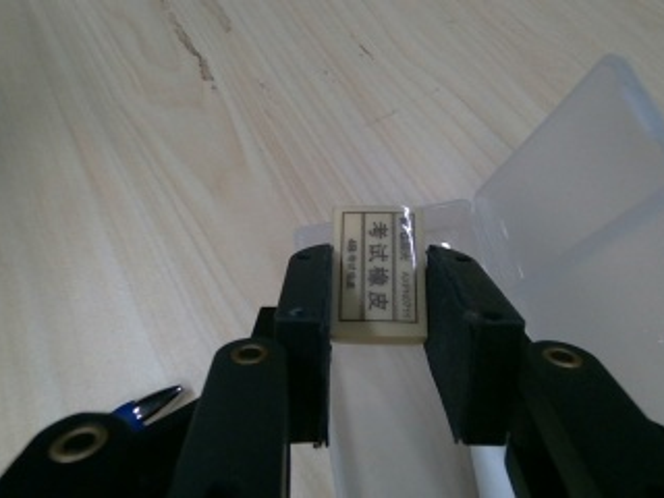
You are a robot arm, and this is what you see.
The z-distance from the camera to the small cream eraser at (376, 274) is 9.0 centimetres.
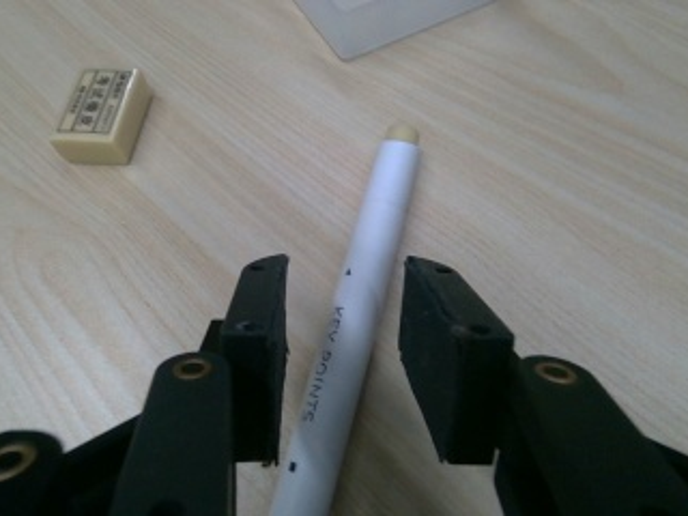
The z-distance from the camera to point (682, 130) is 15.1 centimetres.
